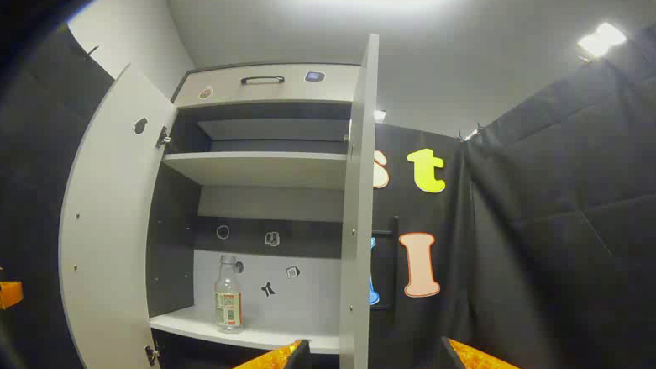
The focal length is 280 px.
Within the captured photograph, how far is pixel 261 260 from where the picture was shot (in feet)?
2.542

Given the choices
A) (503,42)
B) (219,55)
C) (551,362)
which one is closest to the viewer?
(551,362)

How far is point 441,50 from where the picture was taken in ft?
5.607

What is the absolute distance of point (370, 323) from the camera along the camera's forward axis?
91.8cm

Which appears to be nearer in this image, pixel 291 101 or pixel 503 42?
pixel 291 101

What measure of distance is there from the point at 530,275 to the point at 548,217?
25.9 centimetres

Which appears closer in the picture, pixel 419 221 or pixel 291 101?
pixel 291 101

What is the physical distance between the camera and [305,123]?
2.590ft

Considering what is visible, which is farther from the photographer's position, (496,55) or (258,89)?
(496,55)

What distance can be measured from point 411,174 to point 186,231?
1.047 meters

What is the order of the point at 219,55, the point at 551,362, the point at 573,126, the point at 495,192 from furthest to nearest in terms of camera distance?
1. the point at 219,55
2. the point at 495,192
3. the point at 573,126
4. the point at 551,362

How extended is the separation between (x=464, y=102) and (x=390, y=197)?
1.369m

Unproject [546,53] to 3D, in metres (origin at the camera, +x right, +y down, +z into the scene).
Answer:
(1.587, -1.315, 1.357)

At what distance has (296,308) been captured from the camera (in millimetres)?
726

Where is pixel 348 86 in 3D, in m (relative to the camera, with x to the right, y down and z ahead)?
(0.043, -0.293, 0.667)

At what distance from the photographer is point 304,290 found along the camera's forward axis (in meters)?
0.746

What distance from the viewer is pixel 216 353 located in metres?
0.636

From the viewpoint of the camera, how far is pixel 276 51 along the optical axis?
6.863 ft

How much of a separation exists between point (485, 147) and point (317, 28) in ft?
5.341

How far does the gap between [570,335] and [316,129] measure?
1.130 meters

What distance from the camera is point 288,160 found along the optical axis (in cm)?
64.7

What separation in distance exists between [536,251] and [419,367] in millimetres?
753

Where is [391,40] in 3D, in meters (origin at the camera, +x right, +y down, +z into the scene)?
(0.407, -1.248, 1.720)
